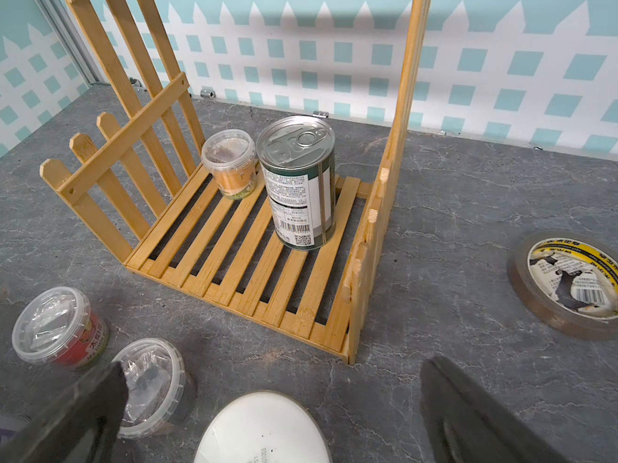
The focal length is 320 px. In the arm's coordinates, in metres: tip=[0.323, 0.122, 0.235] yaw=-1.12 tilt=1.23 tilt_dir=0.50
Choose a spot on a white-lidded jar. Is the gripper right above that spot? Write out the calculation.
White-lidded jar: at (262, 445)
Going straight down, the gripper lands at: (304, 457)
Gap right in the image ≈ -0.026 m
Gap up in the image ≈ 0.006 m
Image right, in the arm's axes = (cos(yaw), sin(yaw)) = (cos(-1.12), sin(-1.12)) = (0.436, -0.900)
Image up, in the arm's axes = (-sin(yaw), cos(yaw)) = (0.900, 0.436)
Move = gap right * image right + gap up * image up = -0.026 * (0.436, -0.900) + 0.006 * (0.900, 0.436) = (-0.006, 0.026) m
Goal = tip + move = (0.323, 0.122) + (-0.006, 0.026) = (0.317, 0.148) m
Distance to move = sqrt((-0.006)^2 + 0.026^2) = 0.027 m
Lined up (within 0.02 m)? 0.027 >= 0.02, so no
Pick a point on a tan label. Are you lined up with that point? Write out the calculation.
Tan label: at (230, 164)
Going straight down, the gripper lands at: (304, 457)
Gap right in the image ≈ -0.074 m
Gap up in the image ≈ 0.274 m
Image right, in the arm's axes = (cos(yaw), sin(yaw)) = (cos(-1.12), sin(-1.12)) = (0.436, -0.900)
Image up, in the arm's axes = (-sin(yaw), cos(yaw)) = (0.900, 0.436)
Move = gap right * image right + gap up * image up = -0.074 * (0.436, -0.900) + 0.274 * (0.900, 0.436) = (0.214, 0.186) m
Goal = tip + move = (0.323, 0.122) + (0.214, 0.186) = (0.537, 0.308) m
Distance to move = sqrt(0.214^2 + 0.186^2) = 0.284 m
Lined up (within 0.02 m)? 0.284 >= 0.02, so no
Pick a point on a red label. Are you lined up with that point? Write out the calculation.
Red label: at (82, 344)
Going straight down, the gripper lands at: (304, 457)
Gap right in the image ≈ -0.226 m
Gap up in the image ≈ 0.098 m
Image right, in the arm's axes = (cos(yaw), sin(yaw)) = (cos(-1.12), sin(-1.12)) = (0.436, -0.900)
Image up, in the arm's axes = (-sin(yaw), cos(yaw)) = (0.900, 0.436)
Move = gap right * image right + gap up * image up = -0.226 * (0.436, -0.900) + 0.098 * (0.900, 0.436) = (-0.010, 0.246) m
Goal = tip + move = (0.323, 0.122) + (-0.010, 0.246) = (0.313, 0.368) m
Distance to move = sqrt((-0.010)^2 + 0.246^2) = 0.246 m
Lined up (within 0.02 m)? 0.246 >= 0.02, so no
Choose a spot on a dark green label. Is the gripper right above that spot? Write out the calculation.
Dark green label: at (297, 184)
Going straight down, the gripper lands at: (304, 457)
Gap right in the image ≈ 0.008 m, after correcting for the viewing angle (in raw pixels, the point is left of the landing spot)
Gap up in the image ≈ 0.193 m
Image right, in the arm's axes = (cos(yaw), sin(yaw)) = (cos(-1.12), sin(-1.12)) = (0.436, -0.900)
Image up, in the arm's axes = (-sin(yaw), cos(yaw)) = (0.900, 0.436)
Move = gap right * image right + gap up * image up = 0.008 * (0.436, -0.900) + 0.193 * (0.900, 0.436) = (0.177, 0.077) m
Goal = tip + move = (0.323, 0.122) + (0.177, 0.077) = (0.500, 0.199) m
Distance to move = sqrt(0.177^2 + 0.077^2) = 0.193 m
Lined up (within 0.02 m)? 0.193 >= 0.02, so no
